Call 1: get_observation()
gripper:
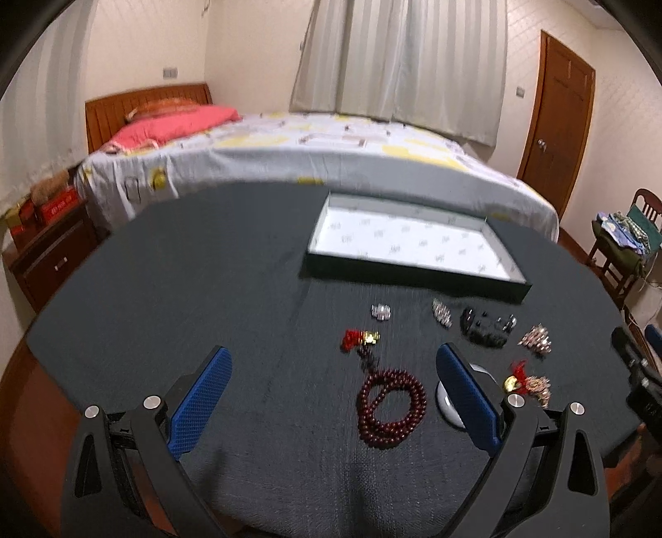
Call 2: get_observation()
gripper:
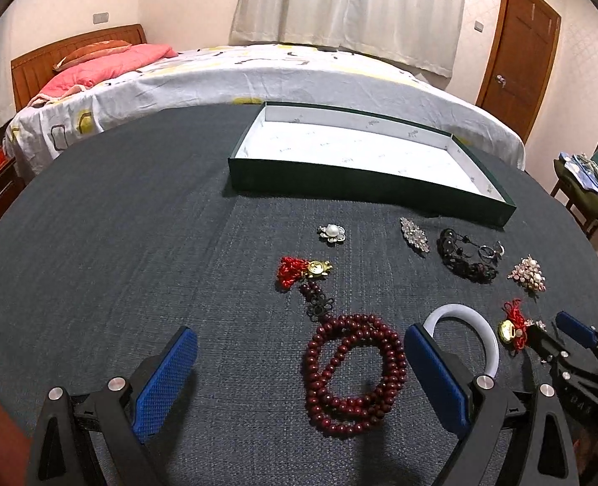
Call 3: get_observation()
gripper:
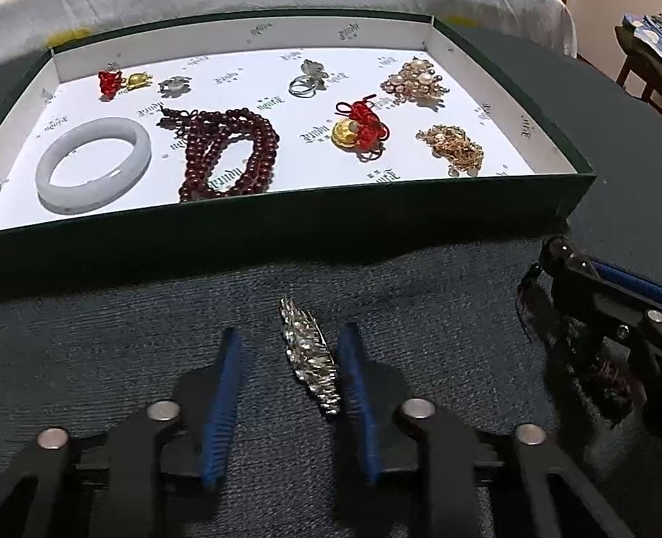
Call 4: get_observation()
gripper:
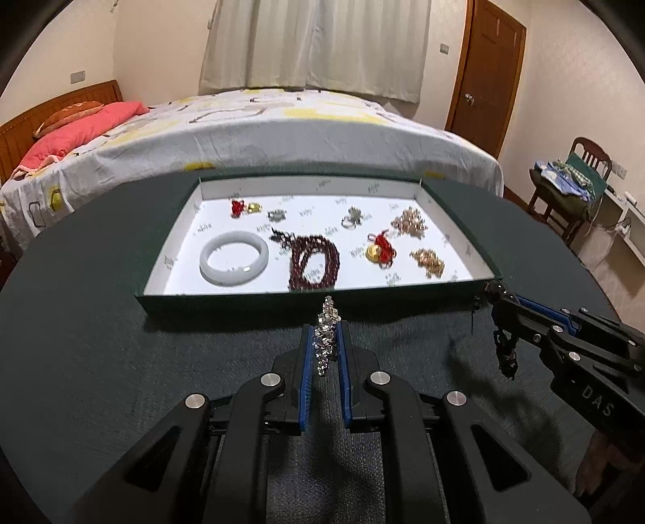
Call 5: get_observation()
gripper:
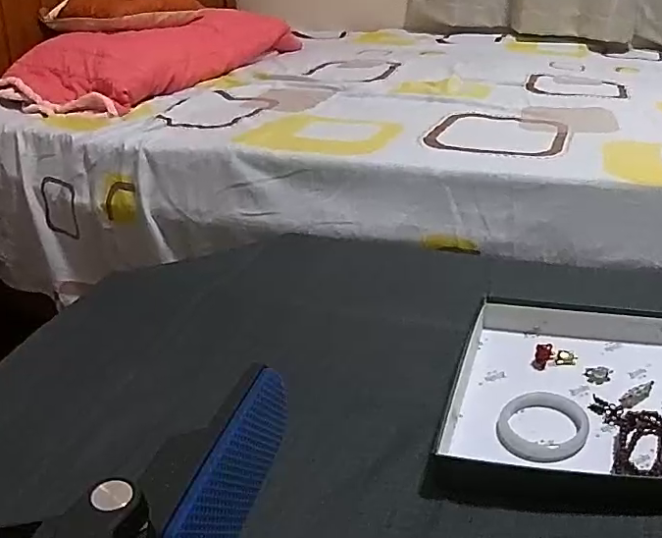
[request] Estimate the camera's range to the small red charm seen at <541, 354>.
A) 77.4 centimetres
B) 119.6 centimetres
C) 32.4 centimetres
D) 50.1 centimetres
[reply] D
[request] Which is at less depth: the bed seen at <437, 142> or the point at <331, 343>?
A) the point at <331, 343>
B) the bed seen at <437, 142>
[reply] A
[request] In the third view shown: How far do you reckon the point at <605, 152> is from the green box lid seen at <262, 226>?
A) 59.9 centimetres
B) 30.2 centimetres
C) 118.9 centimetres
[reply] B
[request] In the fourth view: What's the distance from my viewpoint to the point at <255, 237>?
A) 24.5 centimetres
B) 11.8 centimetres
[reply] A
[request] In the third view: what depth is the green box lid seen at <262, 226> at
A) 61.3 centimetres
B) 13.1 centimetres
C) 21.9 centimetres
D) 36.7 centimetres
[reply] B
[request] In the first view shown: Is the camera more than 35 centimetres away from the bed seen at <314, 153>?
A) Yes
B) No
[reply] A
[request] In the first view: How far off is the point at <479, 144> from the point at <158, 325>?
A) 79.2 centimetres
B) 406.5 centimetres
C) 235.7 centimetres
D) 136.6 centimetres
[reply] C
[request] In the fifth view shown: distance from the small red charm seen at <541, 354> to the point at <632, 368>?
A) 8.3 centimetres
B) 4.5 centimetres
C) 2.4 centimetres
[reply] A
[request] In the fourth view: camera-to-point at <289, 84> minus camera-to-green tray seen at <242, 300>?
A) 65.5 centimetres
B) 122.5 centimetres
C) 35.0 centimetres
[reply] B
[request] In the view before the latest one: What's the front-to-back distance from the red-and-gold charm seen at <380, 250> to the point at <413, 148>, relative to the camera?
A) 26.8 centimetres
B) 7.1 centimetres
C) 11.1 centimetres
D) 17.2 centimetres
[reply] A
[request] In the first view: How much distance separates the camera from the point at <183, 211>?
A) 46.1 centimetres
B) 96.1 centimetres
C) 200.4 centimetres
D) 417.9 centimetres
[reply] A
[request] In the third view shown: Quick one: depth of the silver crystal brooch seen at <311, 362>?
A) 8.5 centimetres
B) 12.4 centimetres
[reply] B
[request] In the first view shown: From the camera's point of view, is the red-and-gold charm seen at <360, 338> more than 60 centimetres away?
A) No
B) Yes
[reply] A
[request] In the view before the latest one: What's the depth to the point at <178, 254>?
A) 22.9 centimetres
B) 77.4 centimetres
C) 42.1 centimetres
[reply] A
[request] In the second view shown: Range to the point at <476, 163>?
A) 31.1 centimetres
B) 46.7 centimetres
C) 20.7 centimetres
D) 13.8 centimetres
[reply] A
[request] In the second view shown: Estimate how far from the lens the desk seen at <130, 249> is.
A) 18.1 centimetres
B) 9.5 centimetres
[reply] A
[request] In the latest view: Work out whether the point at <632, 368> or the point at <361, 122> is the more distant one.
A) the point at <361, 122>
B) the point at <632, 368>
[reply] A
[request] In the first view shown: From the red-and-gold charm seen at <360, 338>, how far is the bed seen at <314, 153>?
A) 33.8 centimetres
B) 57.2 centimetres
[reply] B
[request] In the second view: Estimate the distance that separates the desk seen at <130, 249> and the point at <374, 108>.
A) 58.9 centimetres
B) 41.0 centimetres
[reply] A
